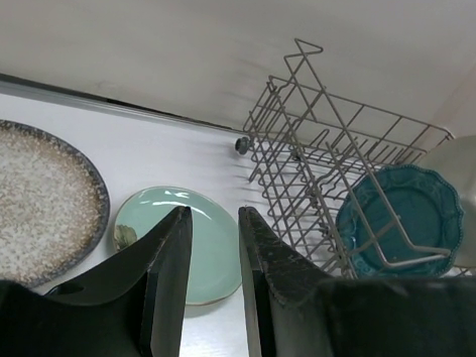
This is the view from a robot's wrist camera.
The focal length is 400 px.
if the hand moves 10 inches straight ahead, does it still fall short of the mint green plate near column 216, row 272 No.
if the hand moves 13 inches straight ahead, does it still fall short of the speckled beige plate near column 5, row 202 No.
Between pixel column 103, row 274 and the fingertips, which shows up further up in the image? The fingertips are further up in the image.
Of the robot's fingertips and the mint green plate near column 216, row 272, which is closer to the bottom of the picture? The mint green plate near column 216, row 272 is nearer the bottom of the picture than the robot's fingertips.
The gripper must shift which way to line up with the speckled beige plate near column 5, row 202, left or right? With respect to the fingers, the speckled beige plate near column 5, row 202 is located on the left.
